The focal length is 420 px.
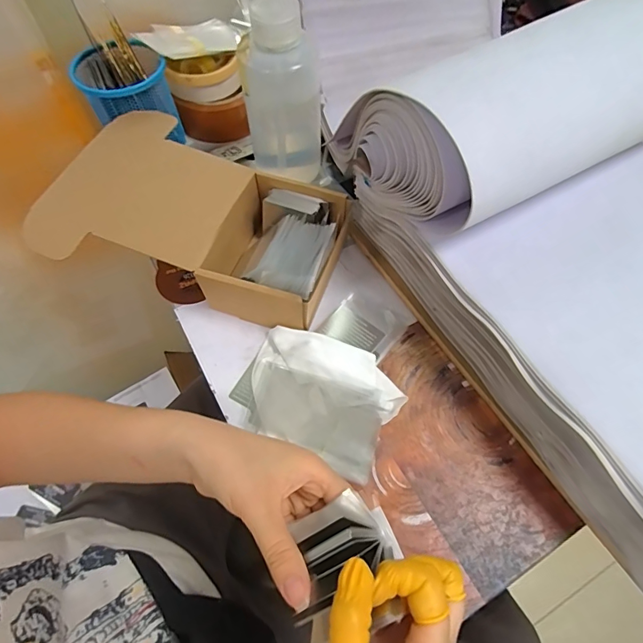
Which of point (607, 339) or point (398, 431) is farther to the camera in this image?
point (398, 431)

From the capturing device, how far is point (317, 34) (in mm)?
476

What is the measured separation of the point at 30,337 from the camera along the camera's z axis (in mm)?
1007

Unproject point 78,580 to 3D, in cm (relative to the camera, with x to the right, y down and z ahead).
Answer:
(-19.8, 21.1, 34.4)

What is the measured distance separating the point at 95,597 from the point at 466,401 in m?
0.340

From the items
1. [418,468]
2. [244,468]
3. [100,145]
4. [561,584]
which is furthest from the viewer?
[561,584]

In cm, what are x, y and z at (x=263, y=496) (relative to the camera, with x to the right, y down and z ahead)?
(-3.5, 10.5, 25.3)

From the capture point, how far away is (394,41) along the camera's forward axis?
20.03 inches

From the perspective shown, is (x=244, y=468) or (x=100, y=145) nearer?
(x=244, y=468)

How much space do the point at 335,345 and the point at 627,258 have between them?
23.0 cm

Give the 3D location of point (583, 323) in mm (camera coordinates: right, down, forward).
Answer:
(184, 2, 296)

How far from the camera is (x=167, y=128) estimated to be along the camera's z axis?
42.0 cm

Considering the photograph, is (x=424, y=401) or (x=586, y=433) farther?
(x=424, y=401)

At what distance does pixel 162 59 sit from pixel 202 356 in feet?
1.001

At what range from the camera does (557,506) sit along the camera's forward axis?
31.6 cm

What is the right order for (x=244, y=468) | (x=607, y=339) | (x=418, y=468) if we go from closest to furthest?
(x=244, y=468)
(x=607, y=339)
(x=418, y=468)

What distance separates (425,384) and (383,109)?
0.224 metres

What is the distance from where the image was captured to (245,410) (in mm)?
350

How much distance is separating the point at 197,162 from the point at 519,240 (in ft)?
0.966

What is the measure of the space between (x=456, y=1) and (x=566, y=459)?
1.743 ft

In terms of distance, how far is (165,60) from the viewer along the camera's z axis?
0.429m

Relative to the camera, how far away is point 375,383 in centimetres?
34.4

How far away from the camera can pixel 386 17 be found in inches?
19.43
